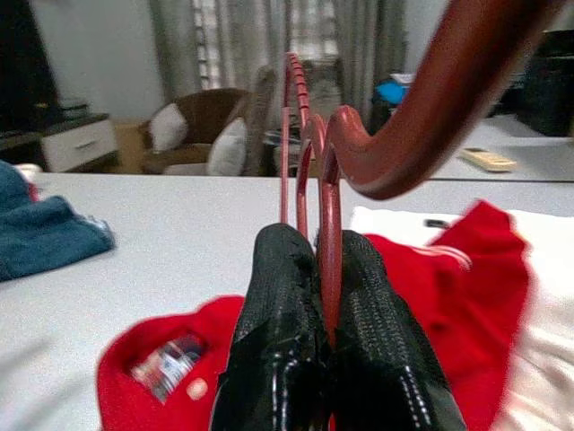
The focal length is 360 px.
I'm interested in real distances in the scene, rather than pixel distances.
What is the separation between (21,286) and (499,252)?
47.3 cm

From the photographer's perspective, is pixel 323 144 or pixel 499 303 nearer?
pixel 323 144

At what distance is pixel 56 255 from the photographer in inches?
17.22

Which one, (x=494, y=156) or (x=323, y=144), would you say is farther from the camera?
(x=494, y=156)

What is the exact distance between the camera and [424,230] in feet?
1.579

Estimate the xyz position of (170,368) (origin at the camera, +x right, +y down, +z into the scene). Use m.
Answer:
(-0.073, 0.098, 0.228)

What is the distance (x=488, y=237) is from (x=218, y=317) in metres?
0.201

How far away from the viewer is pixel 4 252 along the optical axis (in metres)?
0.415

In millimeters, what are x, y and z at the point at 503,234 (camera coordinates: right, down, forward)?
(153, 16, 255)

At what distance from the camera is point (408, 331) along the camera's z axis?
0.198 feet

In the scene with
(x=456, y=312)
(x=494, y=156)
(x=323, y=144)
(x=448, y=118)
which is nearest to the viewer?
(x=448, y=118)

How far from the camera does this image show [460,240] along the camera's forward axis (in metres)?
0.270

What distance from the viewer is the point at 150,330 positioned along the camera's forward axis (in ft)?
0.862

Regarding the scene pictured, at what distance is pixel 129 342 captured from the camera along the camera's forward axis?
0.251 meters

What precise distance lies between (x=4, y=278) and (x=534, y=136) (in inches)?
42.60

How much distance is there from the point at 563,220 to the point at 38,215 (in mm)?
666

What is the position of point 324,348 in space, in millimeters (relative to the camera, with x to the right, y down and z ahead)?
(6, 23, 61)

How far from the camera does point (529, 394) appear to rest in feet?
0.670

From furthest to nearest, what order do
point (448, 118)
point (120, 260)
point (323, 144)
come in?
point (120, 260) → point (323, 144) → point (448, 118)

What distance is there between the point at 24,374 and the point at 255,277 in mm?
322

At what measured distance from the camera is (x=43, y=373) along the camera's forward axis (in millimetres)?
293

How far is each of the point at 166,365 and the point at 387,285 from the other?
206 mm

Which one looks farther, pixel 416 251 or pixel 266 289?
pixel 416 251
